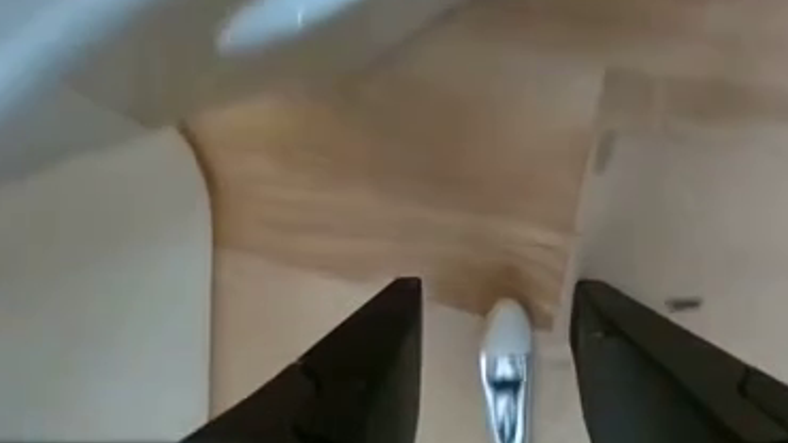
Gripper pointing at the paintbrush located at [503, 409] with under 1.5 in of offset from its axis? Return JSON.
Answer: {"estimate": true}
